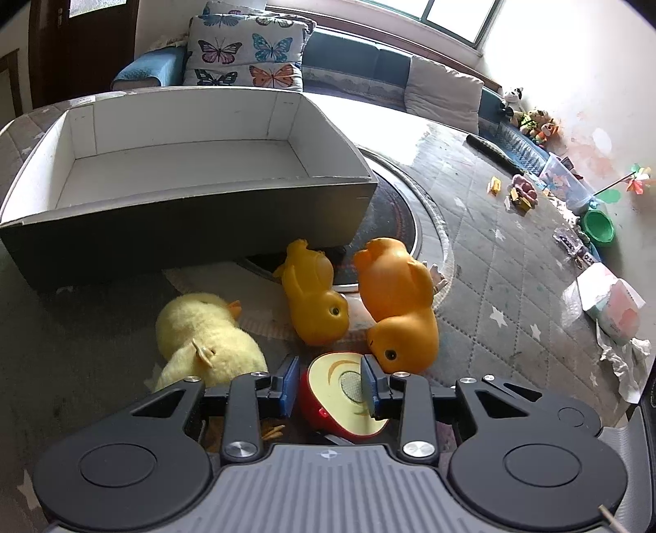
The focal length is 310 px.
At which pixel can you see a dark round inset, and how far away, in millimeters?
[394,217], 322 millimeters

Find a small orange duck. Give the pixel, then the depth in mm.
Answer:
(316,304), 176 mm

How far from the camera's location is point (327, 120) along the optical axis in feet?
0.888

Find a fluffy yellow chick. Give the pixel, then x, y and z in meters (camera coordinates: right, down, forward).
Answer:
[209, 336], at (-0.055, 0.022, 0.129)

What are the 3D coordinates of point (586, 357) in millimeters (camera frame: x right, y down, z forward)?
(330, 89, 283)

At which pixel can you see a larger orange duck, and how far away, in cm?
[404,308], 18.8 cm

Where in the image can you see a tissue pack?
[615, 308]

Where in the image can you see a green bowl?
[599, 226]

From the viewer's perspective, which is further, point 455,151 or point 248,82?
point 248,82

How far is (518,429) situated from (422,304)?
0.129 metres

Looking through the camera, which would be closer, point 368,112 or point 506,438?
point 506,438

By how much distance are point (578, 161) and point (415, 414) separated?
94.34 inches

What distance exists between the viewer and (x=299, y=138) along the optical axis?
12.67 inches

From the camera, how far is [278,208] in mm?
192

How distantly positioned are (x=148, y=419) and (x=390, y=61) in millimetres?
2080

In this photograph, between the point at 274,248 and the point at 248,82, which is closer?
the point at 274,248

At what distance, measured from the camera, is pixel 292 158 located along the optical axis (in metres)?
0.327

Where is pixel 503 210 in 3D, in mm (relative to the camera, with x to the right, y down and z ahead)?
(280, -127, 428)

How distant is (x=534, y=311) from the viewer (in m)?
0.299

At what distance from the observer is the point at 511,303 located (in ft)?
0.962

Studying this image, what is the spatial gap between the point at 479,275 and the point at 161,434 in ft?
1.048

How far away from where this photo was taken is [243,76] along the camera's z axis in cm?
115.8

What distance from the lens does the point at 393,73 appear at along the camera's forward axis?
1.554m
